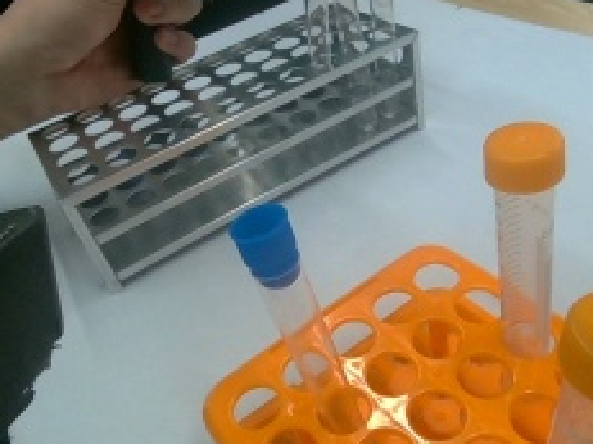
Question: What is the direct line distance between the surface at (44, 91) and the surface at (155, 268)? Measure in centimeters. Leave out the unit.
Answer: 12.8

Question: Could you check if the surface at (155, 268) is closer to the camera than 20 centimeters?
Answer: no

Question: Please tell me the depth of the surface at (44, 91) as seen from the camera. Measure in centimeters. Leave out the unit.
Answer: 34.1

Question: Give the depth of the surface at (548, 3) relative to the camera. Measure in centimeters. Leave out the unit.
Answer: 57.4

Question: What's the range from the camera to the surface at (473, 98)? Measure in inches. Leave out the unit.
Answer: 16.6

